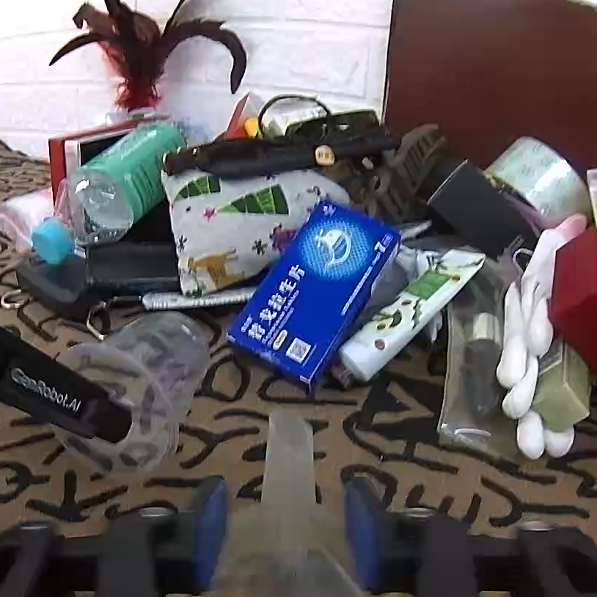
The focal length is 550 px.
**Question:** the blue pack broader than 31 millimetres
Reply YES or NO.
**Answer:** YES

